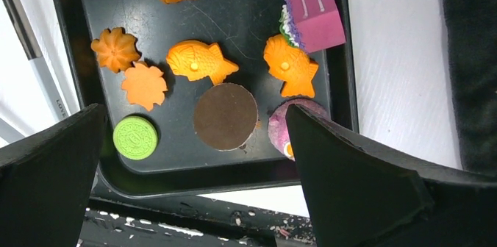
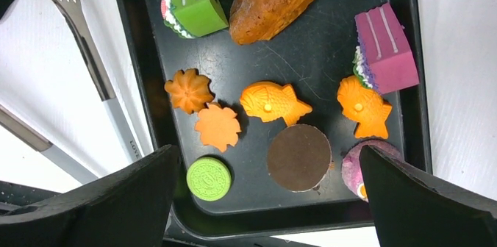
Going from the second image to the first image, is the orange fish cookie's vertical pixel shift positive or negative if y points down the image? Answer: negative
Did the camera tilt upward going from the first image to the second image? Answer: yes
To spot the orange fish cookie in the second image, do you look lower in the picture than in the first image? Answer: yes
